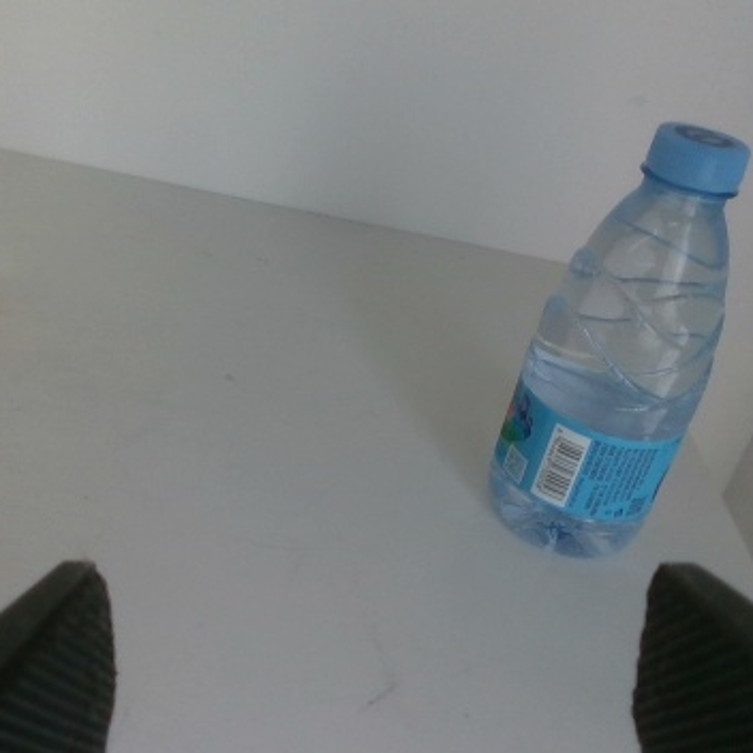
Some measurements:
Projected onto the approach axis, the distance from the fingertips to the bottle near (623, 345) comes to 9.0 inches.
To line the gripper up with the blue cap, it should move 4.4 inches to the right and 1.0 inches up.
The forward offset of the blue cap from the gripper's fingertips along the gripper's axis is 8.7 inches.
